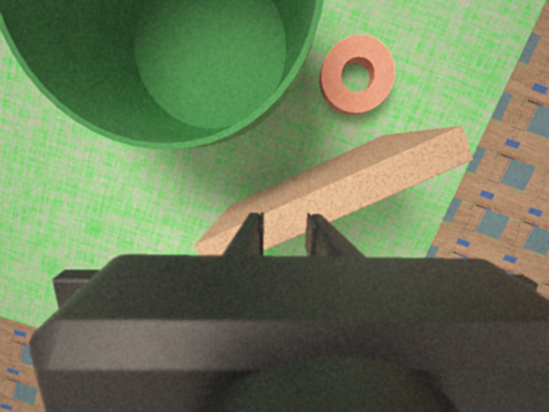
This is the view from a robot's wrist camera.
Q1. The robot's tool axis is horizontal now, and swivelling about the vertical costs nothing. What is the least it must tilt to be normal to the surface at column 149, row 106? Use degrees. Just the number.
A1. 15

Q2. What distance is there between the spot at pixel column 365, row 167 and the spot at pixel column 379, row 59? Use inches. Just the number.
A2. 6.0

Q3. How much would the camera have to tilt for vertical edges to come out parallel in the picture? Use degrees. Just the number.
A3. 79

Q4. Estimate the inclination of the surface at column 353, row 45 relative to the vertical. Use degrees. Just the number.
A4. 90

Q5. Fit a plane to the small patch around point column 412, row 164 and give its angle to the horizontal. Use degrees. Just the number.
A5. 0

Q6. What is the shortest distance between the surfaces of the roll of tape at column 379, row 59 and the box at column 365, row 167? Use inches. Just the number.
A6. 1.2

